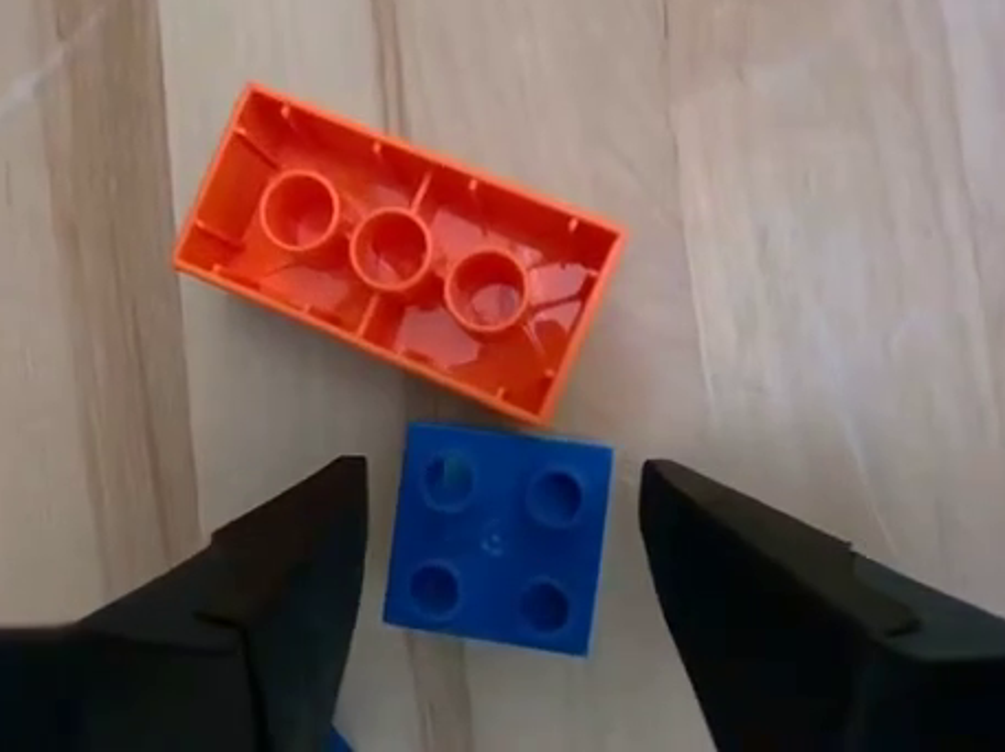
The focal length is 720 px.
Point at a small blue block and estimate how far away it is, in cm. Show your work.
Pixel: (504, 535)
Edges: (394, 523), (601, 552)
Span in the image = sqrt((601 - 394)^2 + (552 - 523)^2) = 209 px
Actual span ≈ 3.1 cm
Distance = focal length * actual span / span in the image = 720 * 3.1 / 209 = 10.7 cm
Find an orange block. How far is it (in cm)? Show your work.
Pixel: (396, 249)
Edges: (356, 344), (438, 159)
Span in the image = sqrt((438 - 356)^2 + (344 - 159)^2) = 202 px
Actual span ≈ 3.1 cm
Distance = focal length * actual span / span in the image = 720 * 3.1 / 202 = 11.0 cm
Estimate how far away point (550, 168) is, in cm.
12.8
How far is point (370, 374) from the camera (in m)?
0.13
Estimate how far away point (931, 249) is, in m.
0.12
